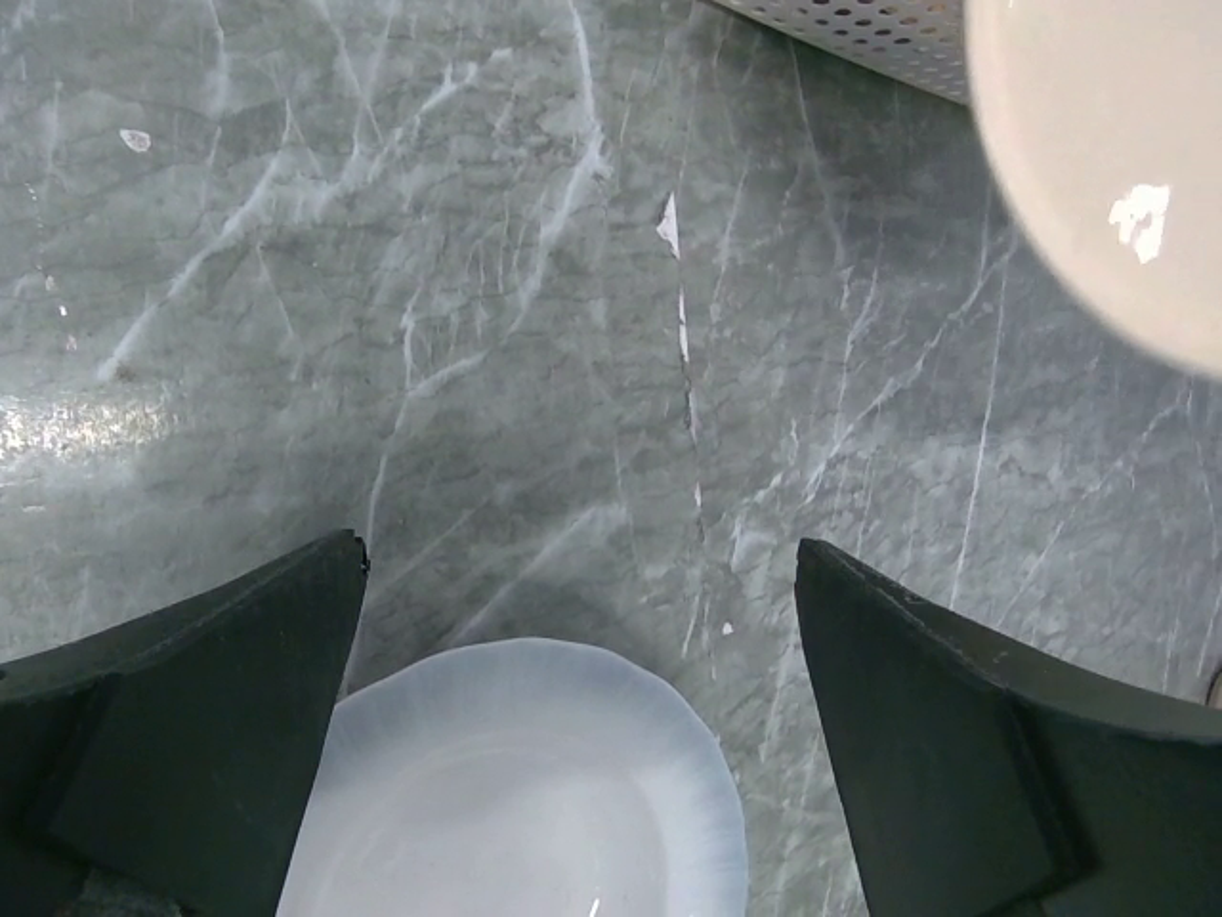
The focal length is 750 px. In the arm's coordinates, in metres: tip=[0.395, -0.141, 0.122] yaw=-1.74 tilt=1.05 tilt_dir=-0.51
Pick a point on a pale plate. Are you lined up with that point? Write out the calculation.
Pale plate: pixel (537, 778)
Going straight down, the gripper lands at: (423, 538)
Offset right in the picture ~ 0.042 m
Offset up in the picture ~ -0.082 m
Picture right, in the arm's axes = (cos(yaw), sin(yaw)) = (cos(-1.74), sin(-1.74)) = (-0.168, -0.986)
Picture up, in the arm's axes = (-sin(yaw), cos(yaw)) = (0.986, -0.168)
Move = offset right * picture right + offset up * picture up = 0.042 * (-0.168, -0.986) + (-0.082) * (0.986, -0.168) = (-0.088, -0.028) m
New position = tip + move = (0.395, -0.141) + (-0.088, -0.028) = (0.307, -0.169) m
Distance to move = sqrt((-0.088)**2 + (-0.028)**2) = 0.092 m
Lined up (within 0.02 m)? 0.092 >= 0.02, so no
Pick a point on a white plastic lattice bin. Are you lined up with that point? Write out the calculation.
White plastic lattice bin: pixel (905, 39)
Going straight down, the gripper lands at: (423, 538)
Offset right in the picture ~ 0.173 m
Offset up in the picture ~ 0.202 m
Picture right, in the arm's axes = (cos(yaw), sin(yaw)) = (cos(-1.74), sin(-1.74)) = (-0.168, -0.986)
Picture up, in the arm's axes = (-sin(yaw), cos(yaw)) = (0.986, -0.168)
Move = offset right * picture right + offset up * picture up = 0.173 * (-0.168, -0.986) + 0.202 * (0.986, -0.168) = (0.170, -0.205) m
New position = tip + move = (0.395, -0.141) + (0.170, -0.205) = (0.565, -0.346) m
Distance to move = sqrt(0.170**2 + (-0.205)**2) = 0.266 m
Lined up (within 0.02 m)? 0.266 >= 0.02, so no
